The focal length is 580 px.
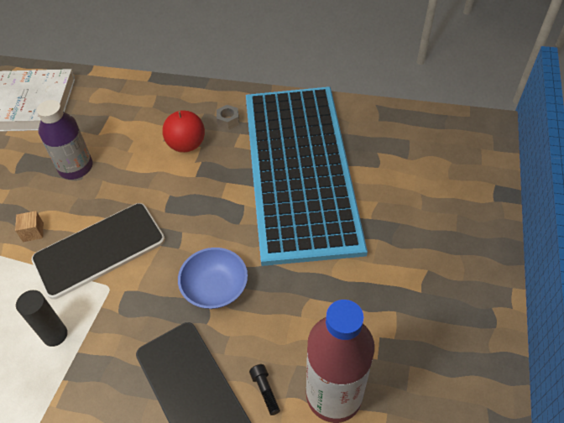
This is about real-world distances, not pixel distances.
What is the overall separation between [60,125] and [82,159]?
0.066 m

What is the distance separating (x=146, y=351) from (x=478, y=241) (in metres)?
0.422

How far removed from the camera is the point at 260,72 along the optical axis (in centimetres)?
224.7

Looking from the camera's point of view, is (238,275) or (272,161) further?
(272,161)

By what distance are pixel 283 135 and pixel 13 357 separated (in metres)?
0.450

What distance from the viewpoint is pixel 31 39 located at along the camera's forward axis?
7.945 ft

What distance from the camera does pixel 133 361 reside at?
0.649 meters

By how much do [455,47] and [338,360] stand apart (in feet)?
6.750

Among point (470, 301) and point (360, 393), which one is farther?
point (470, 301)

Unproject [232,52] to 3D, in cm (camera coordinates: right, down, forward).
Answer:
(-20.0, -63.6, 232.6)

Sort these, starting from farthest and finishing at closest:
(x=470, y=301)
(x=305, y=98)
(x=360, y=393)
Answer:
(x=305, y=98) > (x=470, y=301) > (x=360, y=393)

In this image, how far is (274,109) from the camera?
2.828 ft

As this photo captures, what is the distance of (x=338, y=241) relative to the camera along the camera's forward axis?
720 millimetres

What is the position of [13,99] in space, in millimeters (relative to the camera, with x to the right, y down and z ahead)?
(-418, -174, 886)

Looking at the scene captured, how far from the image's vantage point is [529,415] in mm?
608

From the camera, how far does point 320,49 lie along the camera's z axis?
232.1 centimetres

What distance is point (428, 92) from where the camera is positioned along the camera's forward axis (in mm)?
2153

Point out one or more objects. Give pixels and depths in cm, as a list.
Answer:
- cylinder [41,317]: 61.0 cm
- bolt [264,388]: 61.3 cm
- bottle [338,362]: 49.6 cm
